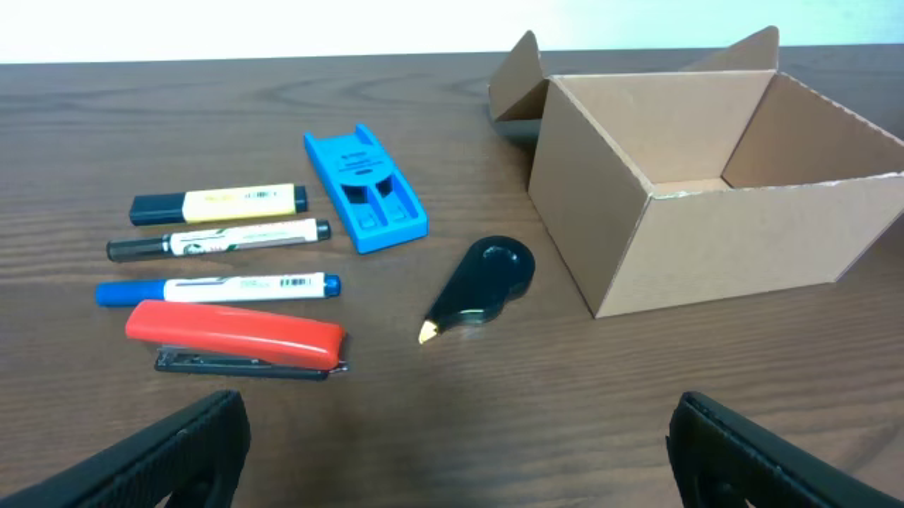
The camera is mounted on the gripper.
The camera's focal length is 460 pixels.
The width of the blue case near 369,189 is 5.5 centimeters.
Relative to the camera, the yellow highlighter near 192,206 sits at a depth of 31.9 centimeters.
By my estimate, the blue case near 369,189 is 33.4 centimeters from the camera.
